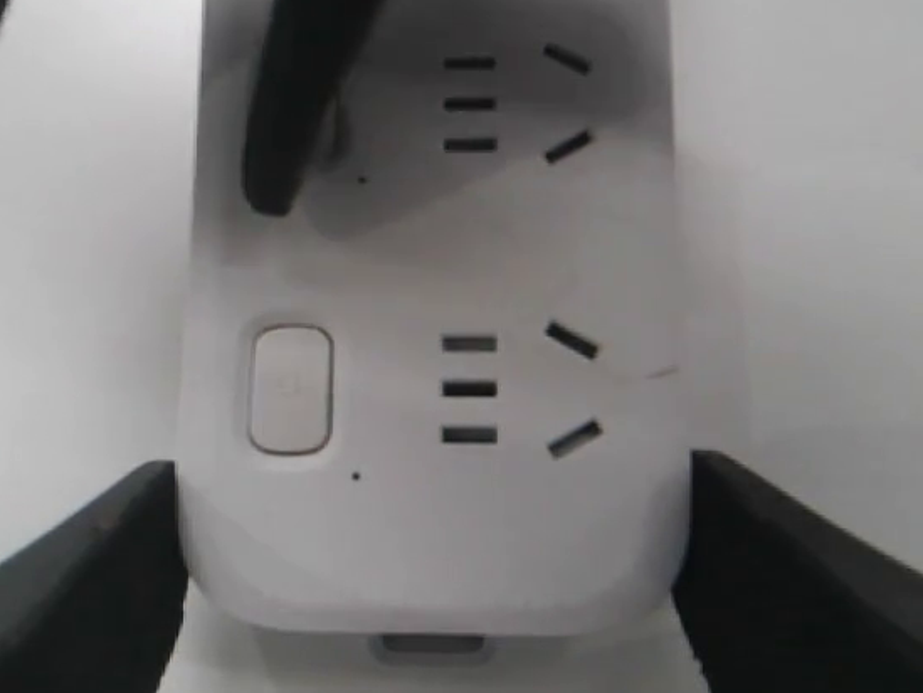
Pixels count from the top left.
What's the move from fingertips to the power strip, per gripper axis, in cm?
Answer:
0cm left, 1cm up, 1cm back.
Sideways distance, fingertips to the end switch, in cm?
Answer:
2cm left.
